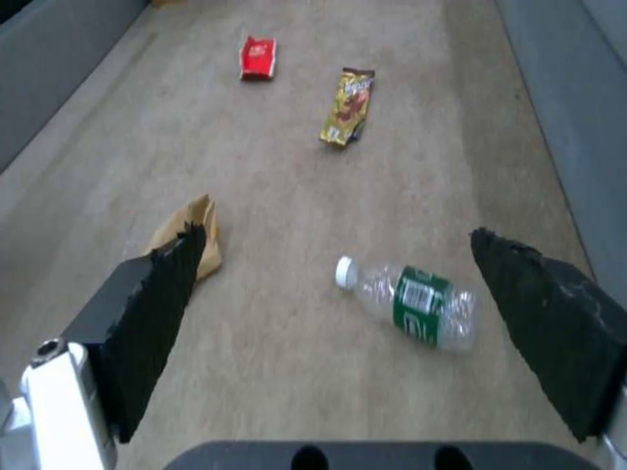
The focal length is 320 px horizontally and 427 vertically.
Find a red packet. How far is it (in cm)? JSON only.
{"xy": [258, 54], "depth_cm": 82.8}
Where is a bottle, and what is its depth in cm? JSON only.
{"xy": [418, 301], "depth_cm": 36.0}
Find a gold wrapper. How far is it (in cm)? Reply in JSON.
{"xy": [347, 116], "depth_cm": 65.5}
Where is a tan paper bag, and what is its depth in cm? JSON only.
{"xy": [199, 211], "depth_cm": 52.2}
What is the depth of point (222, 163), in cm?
66.7
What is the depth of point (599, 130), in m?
0.37
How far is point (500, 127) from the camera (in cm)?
56.7
